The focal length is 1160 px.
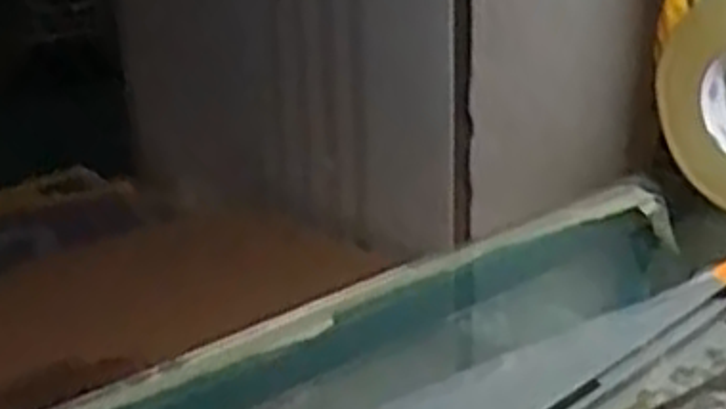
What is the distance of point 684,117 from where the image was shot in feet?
2.41

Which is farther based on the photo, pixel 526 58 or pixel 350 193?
pixel 350 193

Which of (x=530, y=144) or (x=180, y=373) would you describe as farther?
(x=530, y=144)

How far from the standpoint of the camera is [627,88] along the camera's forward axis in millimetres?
942

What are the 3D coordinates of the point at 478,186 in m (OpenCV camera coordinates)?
(0.106, -0.017, 1.064)

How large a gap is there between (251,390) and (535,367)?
15.2cm

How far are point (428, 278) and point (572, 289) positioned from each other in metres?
0.15

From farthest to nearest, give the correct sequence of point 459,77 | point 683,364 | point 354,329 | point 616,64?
point 459,77
point 616,64
point 354,329
point 683,364

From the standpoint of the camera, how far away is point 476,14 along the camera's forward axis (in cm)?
101.3

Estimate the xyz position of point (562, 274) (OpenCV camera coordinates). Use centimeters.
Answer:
(13.1, 4.6, 75.9)

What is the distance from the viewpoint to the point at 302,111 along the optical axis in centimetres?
129.8

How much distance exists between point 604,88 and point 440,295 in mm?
349

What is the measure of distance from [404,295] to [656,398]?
6.88 inches

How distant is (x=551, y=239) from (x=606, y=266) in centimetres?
7.2

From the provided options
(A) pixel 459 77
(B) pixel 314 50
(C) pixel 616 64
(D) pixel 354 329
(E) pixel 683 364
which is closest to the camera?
(E) pixel 683 364

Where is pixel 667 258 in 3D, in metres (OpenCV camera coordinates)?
(0.212, 0.038, 0.801)

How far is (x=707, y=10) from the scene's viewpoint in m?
0.72

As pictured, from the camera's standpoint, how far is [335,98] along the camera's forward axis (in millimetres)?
1273

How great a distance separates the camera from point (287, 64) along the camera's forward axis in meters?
1.32

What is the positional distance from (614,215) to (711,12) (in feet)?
0.46

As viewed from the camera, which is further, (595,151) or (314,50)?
(314,50)

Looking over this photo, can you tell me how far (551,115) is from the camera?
3.250 ft

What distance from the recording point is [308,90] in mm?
1290
